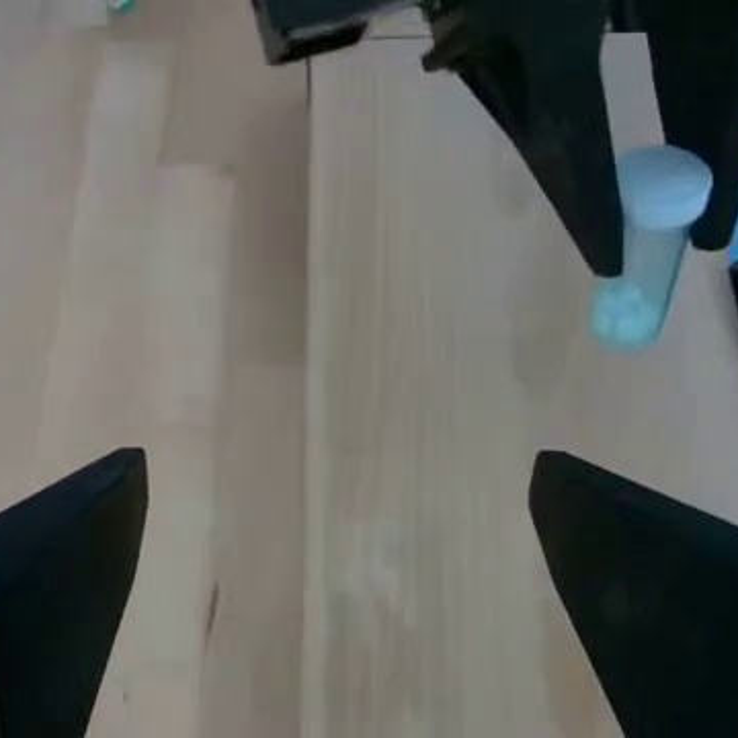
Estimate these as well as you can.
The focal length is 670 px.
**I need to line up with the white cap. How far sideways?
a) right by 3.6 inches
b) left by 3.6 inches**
a) right by 3.6 inches

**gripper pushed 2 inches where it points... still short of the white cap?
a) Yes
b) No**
a) Yes

